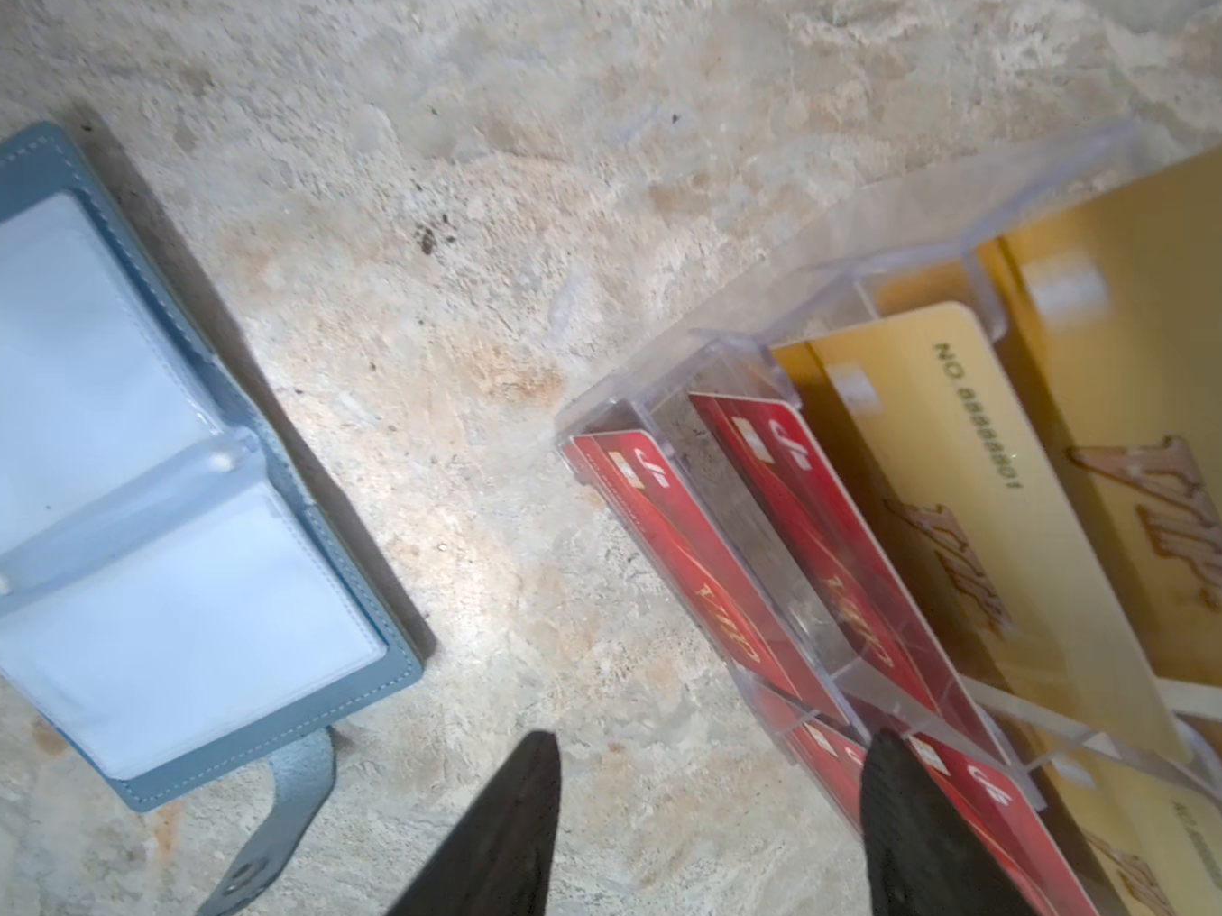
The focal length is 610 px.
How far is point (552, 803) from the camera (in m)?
0.083
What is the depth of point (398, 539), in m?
0.180
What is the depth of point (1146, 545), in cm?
9.7
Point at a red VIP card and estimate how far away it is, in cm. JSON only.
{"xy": [743, 607], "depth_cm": 14.9}
